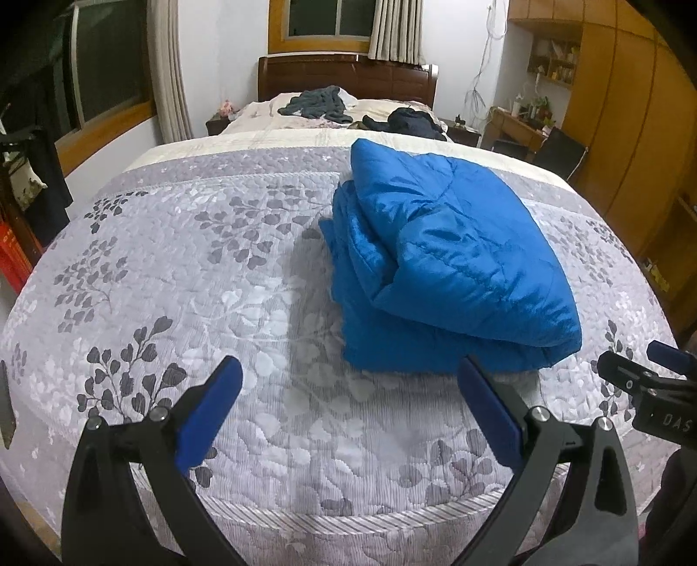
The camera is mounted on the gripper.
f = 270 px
- Can you measure the grey leaf-patterned quilt at (196, 270) to the point at (200, 146)? If it isn't there, say "can't see it".
- About 53.9 centimeters.
